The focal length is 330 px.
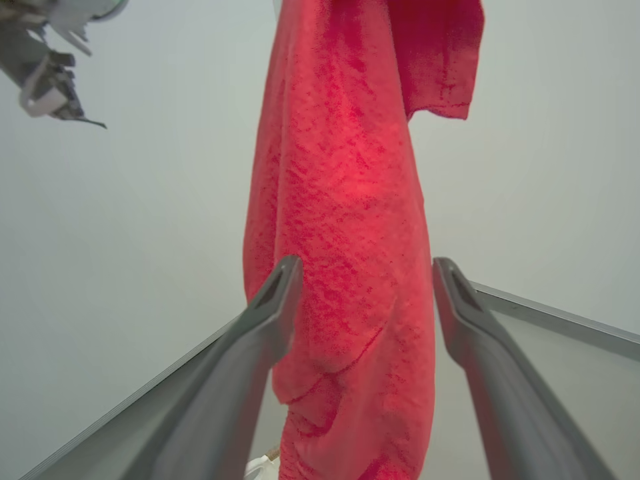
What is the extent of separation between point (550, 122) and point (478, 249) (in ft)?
0.914

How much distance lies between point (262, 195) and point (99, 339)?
1.729 feet

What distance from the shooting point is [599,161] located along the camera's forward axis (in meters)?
0.460

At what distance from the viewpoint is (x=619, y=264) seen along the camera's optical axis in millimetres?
501

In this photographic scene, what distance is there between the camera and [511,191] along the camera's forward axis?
1.867 ft

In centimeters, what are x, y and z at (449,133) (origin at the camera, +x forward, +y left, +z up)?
(59.5, -24.6, 20.2)

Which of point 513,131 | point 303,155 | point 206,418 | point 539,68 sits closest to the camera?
point 206,418

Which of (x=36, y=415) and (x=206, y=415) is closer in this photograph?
(x=206, y=415)

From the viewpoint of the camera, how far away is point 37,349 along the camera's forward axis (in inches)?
18.62

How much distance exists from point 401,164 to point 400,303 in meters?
0.055

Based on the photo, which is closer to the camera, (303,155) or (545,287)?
(303,155)

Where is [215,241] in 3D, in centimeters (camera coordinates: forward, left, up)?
(64.2, 19.6, -0.2)

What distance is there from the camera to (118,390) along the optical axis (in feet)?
1.894

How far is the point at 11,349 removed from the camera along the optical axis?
45.0cm

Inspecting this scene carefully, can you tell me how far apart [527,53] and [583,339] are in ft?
1.842

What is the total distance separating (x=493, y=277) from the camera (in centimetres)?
67.0

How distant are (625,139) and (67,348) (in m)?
0.875

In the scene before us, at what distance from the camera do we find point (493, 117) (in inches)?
20.95

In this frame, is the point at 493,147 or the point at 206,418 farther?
the point at 493,147

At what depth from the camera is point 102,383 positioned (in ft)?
1.818

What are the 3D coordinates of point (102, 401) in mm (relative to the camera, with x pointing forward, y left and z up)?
(562, 354, -263)

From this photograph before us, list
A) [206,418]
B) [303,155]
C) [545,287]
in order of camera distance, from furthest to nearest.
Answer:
[545,287] > [303,155] > [206,418]

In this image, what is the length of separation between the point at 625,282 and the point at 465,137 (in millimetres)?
381
